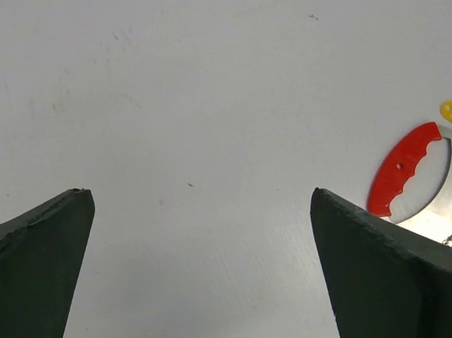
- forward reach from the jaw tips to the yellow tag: 196 mm
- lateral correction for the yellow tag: 250 mm to the right
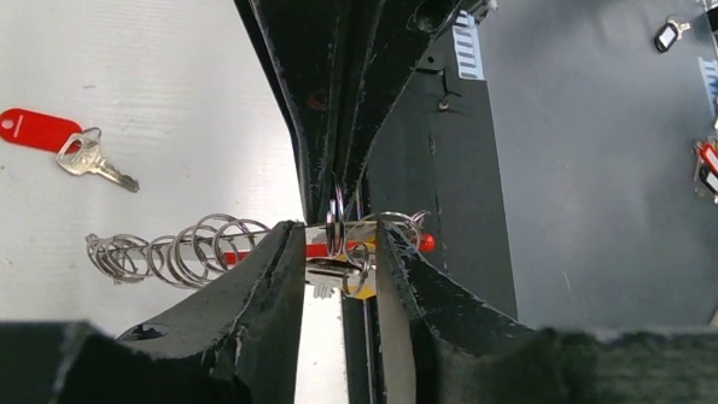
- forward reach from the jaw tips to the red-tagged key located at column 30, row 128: 143 mm
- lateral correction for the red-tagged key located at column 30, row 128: 194 mm to the left
